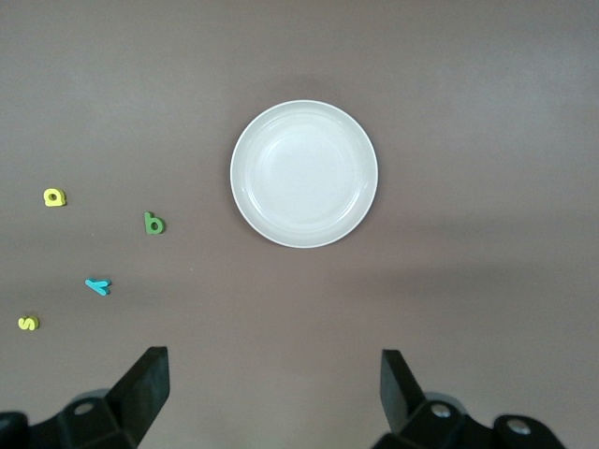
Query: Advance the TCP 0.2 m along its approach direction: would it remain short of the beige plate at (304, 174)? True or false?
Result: true
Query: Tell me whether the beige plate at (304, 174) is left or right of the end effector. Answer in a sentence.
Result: Relative to the end effector, the beige plate at (304, 174) falls on the right.
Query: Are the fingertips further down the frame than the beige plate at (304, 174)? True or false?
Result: True.
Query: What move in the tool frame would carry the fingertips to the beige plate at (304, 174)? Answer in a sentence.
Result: It's 0.018 m to the right, 0.091 m up and 0.354 m forward in the gripper's frame.
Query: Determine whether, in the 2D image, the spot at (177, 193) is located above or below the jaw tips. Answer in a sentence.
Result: In the 2D image, the spot at (177, 193) is above the jaw tips.
